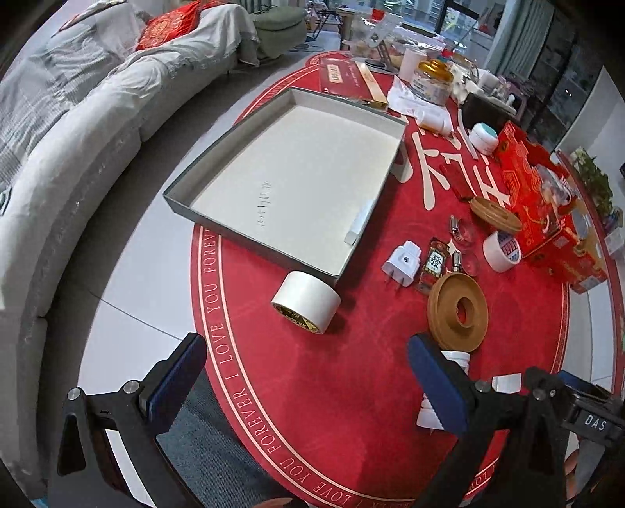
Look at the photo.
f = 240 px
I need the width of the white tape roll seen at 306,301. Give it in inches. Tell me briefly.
Just about 1.8in.
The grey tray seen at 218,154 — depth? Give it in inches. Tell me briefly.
Estimated at 10.5in.
